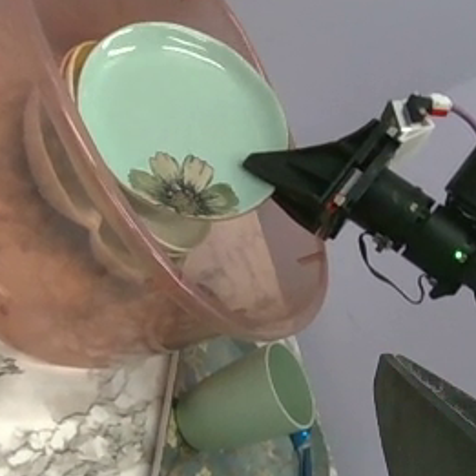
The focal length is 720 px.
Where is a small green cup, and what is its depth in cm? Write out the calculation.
Position in the image: (258, 398)
Opposite edges: (179, 426), (306, 379)
Span in pixels = sqrt((306 - 179)^2 + (426 - 379)^2) = 135 px
Actual span ≈ 11.9 cm
Distance = focal length * actual span / span in pixels = 720 * 11.9 / 135 = 63.5 cm
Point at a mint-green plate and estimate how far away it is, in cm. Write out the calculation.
Position in the image: (175, 108)
Opposite edges: (79, 80), (261, 151)
Span in pixels = sqrt((261 - 79)^2 + (151 - 80)^2) = 195 px
Actual span ≈ 17.5 cm
Distance = focal length * actual span / span in pixels = 720 * 17.5 / 195 = 64.6 cm
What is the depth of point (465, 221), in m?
0.57
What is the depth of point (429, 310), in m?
0.95
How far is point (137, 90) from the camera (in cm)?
61.7
